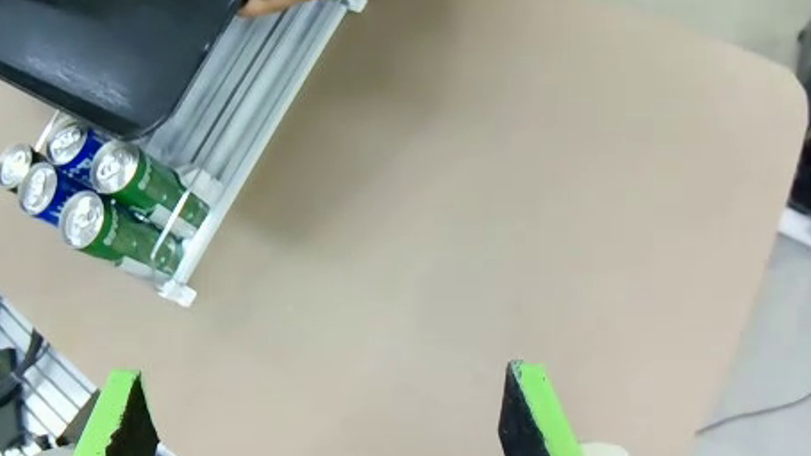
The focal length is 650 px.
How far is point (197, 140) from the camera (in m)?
0.697
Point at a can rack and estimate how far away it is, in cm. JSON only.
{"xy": [225, 118], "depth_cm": 69.2}
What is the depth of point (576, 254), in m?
0.527
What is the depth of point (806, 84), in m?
1.175
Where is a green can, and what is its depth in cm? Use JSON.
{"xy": [99, 226], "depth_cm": 52.6}
